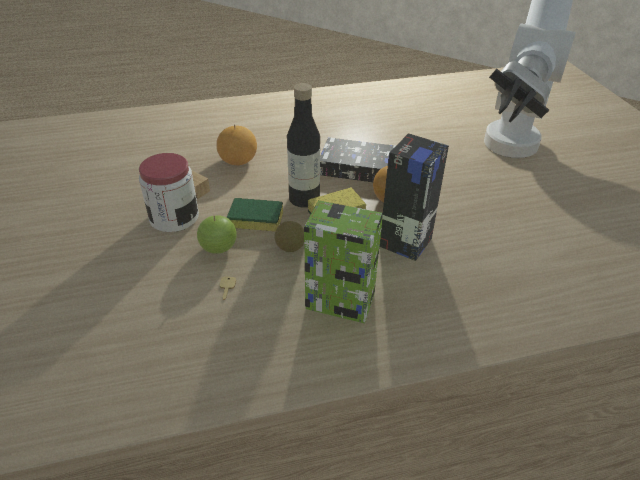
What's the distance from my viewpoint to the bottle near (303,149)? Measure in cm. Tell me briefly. 97.1 cm.
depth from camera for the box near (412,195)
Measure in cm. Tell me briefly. 86.7 cm or so.
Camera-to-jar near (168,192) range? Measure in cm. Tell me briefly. Maybe 93.5 cm.
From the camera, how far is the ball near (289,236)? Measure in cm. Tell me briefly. Approximately 92.3 cm.
